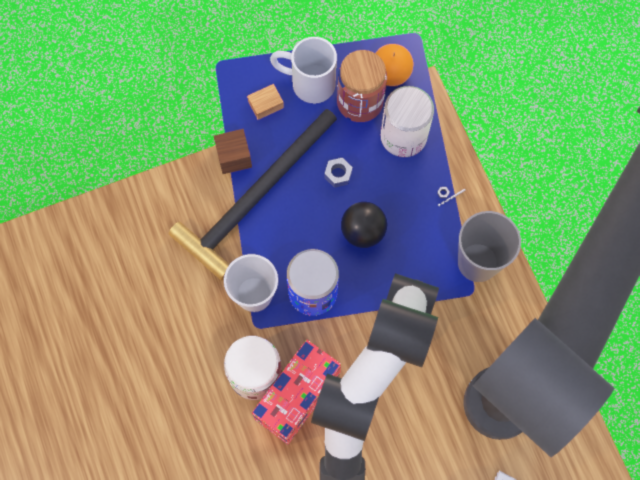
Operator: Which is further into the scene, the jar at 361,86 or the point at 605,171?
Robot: My answer is the point at 605,171.
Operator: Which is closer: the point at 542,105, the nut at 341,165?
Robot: I'd say the nut at 341,165.
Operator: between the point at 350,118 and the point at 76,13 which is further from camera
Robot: Looks like the point at 76,13.
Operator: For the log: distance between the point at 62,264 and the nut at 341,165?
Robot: Looks like 0.46 m.
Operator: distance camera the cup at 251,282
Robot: Its depth is about 1.57 m.
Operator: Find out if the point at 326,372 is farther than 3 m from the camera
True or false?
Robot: False.
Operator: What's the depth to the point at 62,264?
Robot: Its depth is about 1.58 m.
